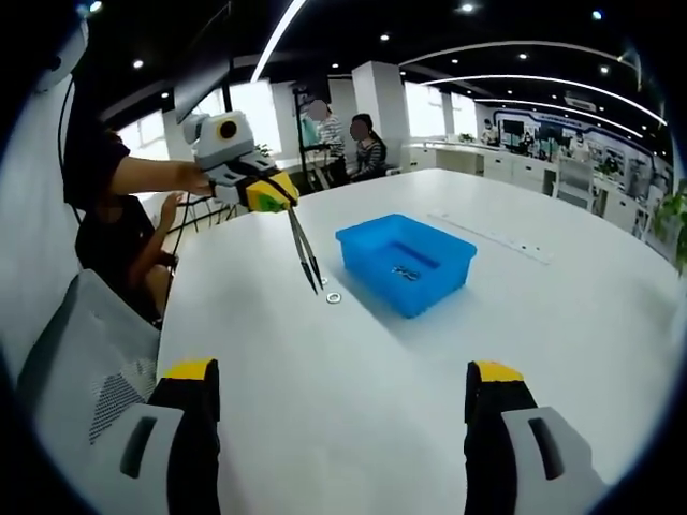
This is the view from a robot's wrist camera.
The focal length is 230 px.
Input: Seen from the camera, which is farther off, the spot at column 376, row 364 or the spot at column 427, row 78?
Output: spot at column 427, row 78
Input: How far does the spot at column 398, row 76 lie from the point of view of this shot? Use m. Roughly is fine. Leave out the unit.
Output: 3.2
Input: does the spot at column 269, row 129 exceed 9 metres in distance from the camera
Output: Nope
